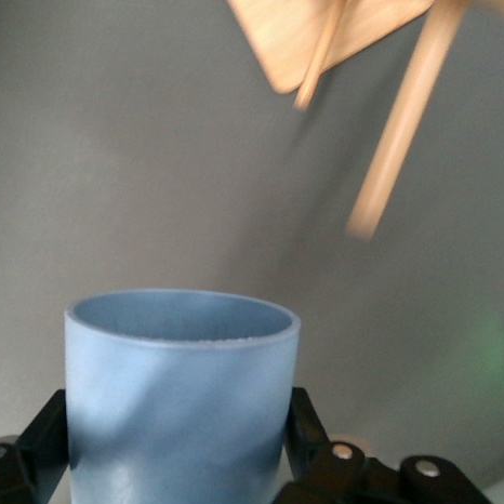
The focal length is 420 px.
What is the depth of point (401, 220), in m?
0.499
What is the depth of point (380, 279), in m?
0.544
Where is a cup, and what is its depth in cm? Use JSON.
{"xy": [178, 375], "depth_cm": 10.4}
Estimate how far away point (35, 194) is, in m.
0.531
